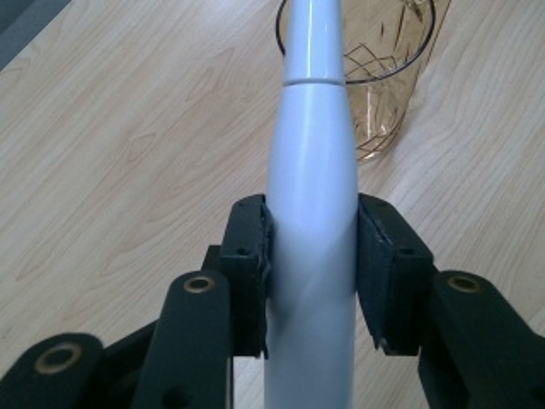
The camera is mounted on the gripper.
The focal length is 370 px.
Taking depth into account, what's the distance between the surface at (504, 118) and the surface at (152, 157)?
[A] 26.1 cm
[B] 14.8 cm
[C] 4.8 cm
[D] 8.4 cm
A
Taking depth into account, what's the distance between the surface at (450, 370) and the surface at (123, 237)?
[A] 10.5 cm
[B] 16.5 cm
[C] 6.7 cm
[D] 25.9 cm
D
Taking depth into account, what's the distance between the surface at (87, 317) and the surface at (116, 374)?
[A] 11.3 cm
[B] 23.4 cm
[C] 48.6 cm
B
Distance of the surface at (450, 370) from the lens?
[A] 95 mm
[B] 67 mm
B
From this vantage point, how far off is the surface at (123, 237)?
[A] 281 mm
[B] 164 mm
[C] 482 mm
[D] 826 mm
A
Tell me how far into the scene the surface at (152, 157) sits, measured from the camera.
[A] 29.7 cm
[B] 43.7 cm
A
